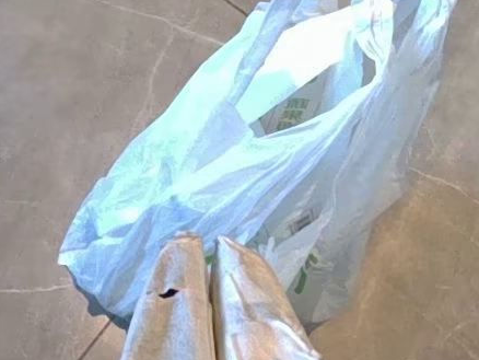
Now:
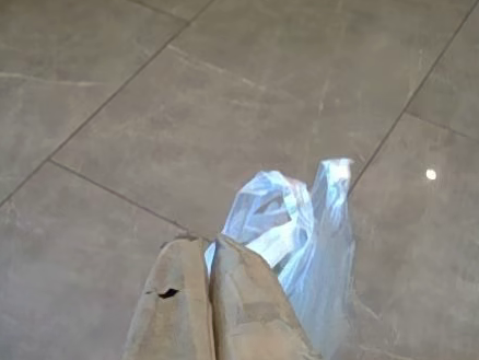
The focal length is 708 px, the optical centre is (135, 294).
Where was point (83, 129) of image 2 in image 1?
out of view
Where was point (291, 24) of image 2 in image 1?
out of view
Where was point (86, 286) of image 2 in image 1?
[56, 45]
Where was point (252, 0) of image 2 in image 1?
out of view
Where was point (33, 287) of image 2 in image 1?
out of view
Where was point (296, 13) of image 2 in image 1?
out of view
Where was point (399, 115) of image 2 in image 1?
out of view
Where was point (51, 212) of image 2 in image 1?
out of view
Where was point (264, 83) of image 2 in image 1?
out of view
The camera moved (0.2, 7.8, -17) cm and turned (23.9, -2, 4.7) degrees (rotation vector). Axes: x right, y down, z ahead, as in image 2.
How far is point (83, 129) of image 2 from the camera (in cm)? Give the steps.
In image 1: out of view, so can't triangulate
Depth by eye ~ 111.1 cm
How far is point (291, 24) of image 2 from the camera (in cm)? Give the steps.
In image 1: out of view, so can't triangulate
Depth by eye ~ 125.9 cm
